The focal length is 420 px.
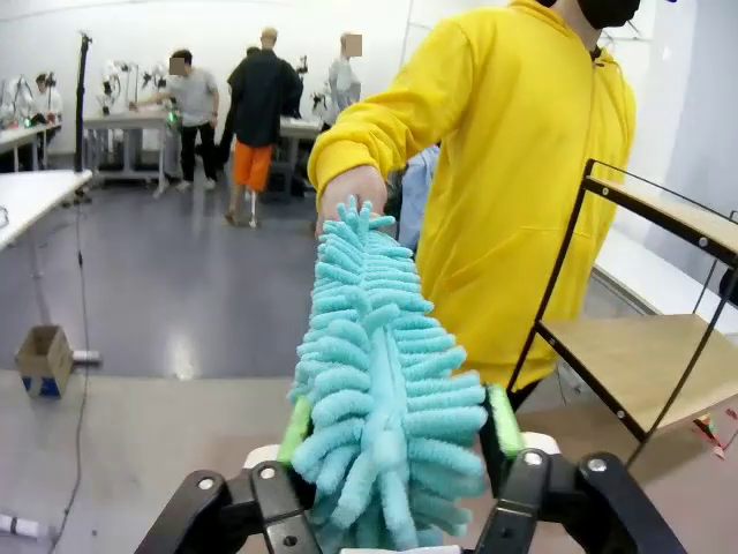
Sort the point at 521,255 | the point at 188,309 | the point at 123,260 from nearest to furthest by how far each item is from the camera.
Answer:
the point at 521,255
the point at 188,309
the point at 123,260

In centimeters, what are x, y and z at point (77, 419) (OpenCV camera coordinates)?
(-127.8, 51.7, 140.2)

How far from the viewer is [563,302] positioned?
0.729 meters

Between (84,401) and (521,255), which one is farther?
(84,401)

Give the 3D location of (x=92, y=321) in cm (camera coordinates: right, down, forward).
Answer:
(-163.7, 13.3, 200.8)

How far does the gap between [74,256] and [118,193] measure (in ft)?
5.725

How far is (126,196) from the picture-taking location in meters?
3.917

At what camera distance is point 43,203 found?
1.005m

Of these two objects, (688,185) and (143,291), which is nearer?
(688,185)

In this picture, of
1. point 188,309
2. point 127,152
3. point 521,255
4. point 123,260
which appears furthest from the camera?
point 127,152

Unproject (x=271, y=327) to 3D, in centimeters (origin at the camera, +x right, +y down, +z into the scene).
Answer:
(-59.8, 16.3, 229.2)

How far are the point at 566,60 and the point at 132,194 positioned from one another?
4.728m

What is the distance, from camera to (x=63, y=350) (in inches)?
60.64

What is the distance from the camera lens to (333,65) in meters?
2.739

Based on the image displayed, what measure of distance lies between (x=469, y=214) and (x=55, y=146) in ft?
22.060

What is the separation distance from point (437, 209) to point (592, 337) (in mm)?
345

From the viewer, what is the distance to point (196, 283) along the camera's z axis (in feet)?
8.419

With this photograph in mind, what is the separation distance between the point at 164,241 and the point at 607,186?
3.365 m

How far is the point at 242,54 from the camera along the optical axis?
4.876m

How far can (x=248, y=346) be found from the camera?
2099mm

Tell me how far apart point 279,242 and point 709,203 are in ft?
10.155

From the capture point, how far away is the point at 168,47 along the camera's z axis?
452.0 cm

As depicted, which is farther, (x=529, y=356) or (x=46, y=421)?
(x=46, y=421)
